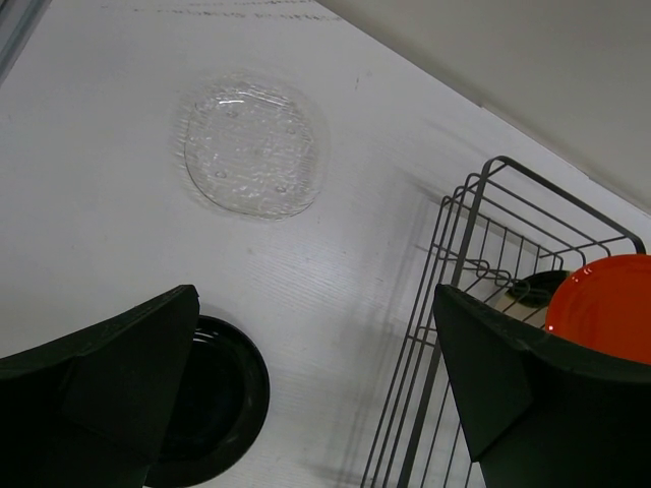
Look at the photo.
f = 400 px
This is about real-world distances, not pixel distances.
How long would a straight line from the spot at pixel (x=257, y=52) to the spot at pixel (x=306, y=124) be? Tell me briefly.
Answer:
Approximately 0.091 m.
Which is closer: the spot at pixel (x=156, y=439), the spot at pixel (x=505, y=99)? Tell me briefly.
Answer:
Should be the spot at pixel (x=156, y=439).
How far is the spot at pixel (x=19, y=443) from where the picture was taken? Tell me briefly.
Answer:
The depth is 0.064 m.
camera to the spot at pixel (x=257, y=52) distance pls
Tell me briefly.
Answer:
I'd estimate 0.421 m.
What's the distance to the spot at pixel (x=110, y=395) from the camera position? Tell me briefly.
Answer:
0.089 m, roughly.
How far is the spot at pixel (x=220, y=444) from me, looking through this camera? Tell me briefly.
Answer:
Roughly 0.361 m.
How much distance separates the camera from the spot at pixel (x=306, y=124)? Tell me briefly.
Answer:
The depth is 0.435 m.
